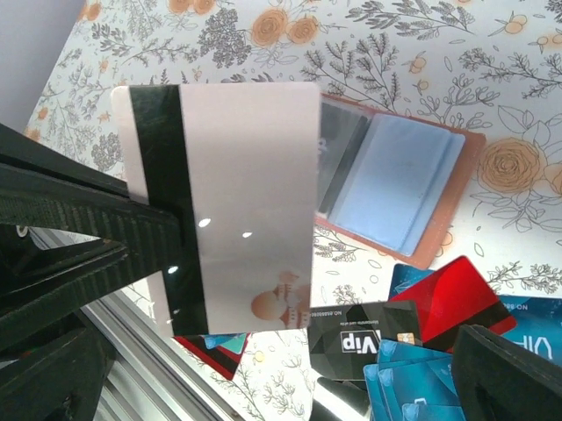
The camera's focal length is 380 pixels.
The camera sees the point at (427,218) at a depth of 0.267 meters.
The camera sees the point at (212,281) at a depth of 0.120 meters.
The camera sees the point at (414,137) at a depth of 0.279 meters.
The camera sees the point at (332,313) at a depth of 0.292 meters.
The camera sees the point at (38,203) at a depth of 0.094 meters.
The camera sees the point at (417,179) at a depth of 0.274 meters.
